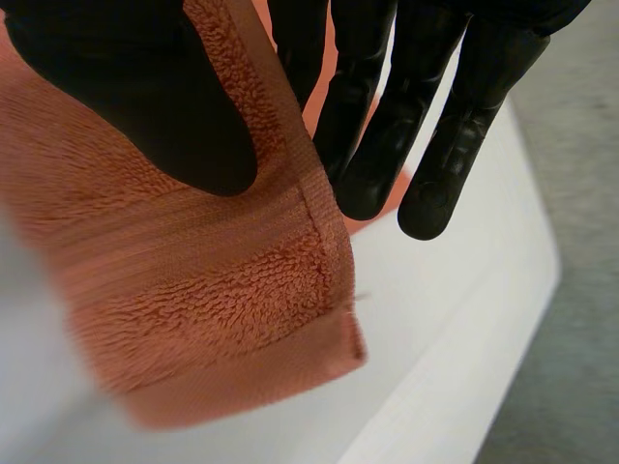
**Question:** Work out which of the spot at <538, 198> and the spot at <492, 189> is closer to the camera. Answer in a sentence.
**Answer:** It looks like the spot at <492, 189> is nearer.

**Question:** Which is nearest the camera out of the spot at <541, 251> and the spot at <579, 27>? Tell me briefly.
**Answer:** Looks like the spot at <579, 27>.

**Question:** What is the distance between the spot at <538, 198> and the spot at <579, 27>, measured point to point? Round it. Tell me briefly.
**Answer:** Roughly 24 centimetres.

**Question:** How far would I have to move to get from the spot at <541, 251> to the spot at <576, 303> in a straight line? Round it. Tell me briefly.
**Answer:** ~14 centimetres

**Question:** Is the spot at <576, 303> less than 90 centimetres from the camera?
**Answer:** yep

